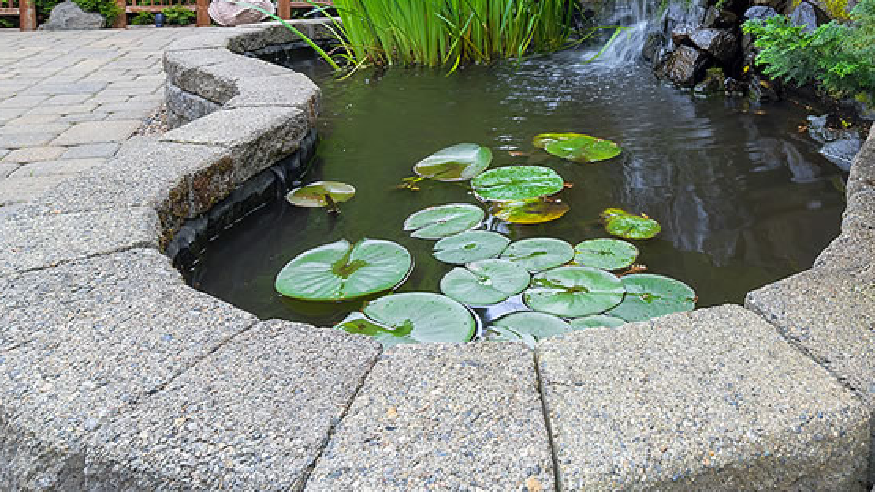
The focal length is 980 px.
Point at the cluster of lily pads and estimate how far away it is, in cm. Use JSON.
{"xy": [489, 257], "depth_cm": 152.8}
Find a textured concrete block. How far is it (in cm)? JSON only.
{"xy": [689, 439], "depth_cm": 93.2}
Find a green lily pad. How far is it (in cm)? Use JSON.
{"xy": [344, 270], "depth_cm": 146.5}
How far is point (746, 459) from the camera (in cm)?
93.4
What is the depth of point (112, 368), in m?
1.016
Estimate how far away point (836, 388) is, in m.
0.997
